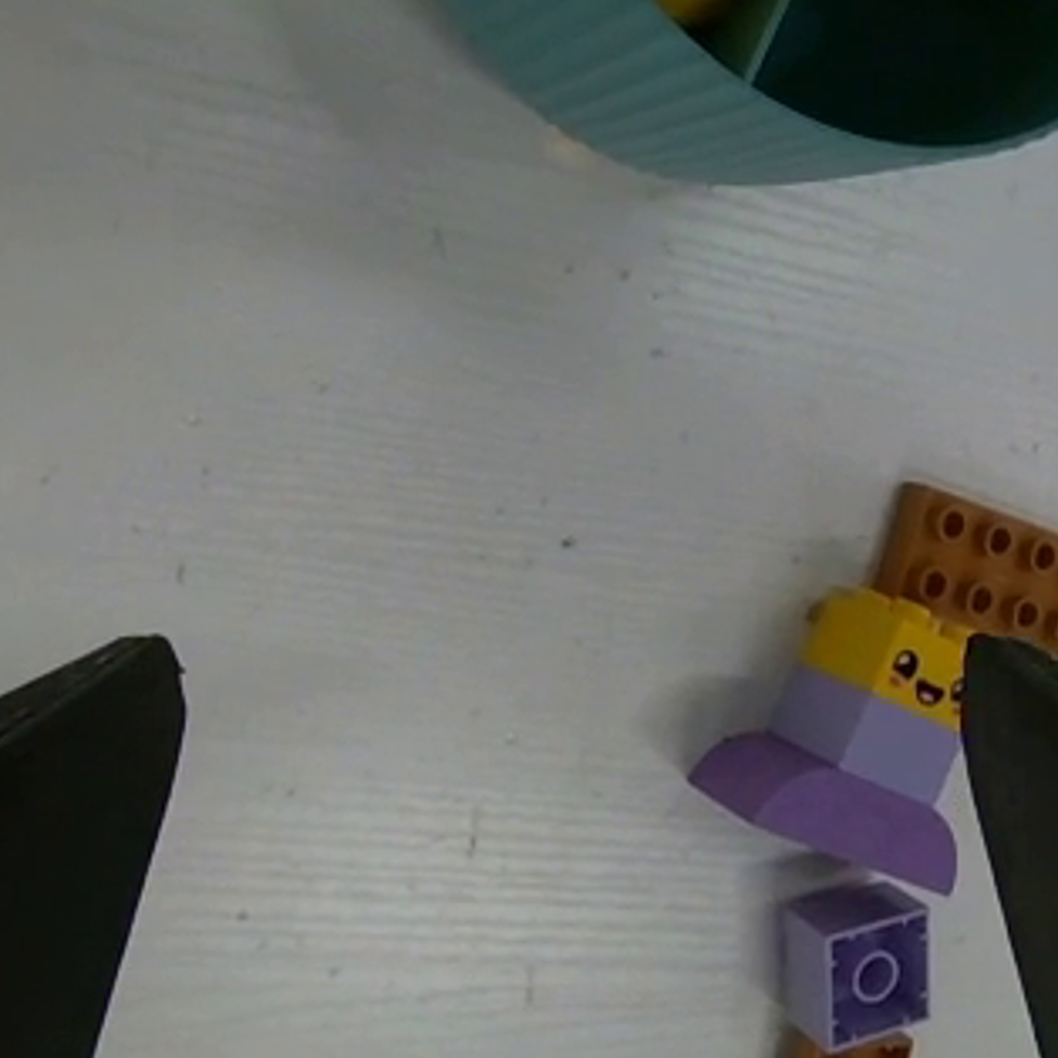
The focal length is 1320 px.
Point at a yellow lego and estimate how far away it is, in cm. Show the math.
Position in the image: (884, 645)
Edge pixels: (875, 692), (913, 605)
Size in the image = sqrt((913 - 875)^2 + (692 - 605)^2) = 95 px
Actual size: about 2.2 cm
Depth = focal length * actual size / size in the image = 1320 * 2.2 / 95 = 30.6 cm
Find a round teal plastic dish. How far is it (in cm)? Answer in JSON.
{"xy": [958, 32], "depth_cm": 28.1}
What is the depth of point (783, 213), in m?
0.316
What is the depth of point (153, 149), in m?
0.257
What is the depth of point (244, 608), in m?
0.276
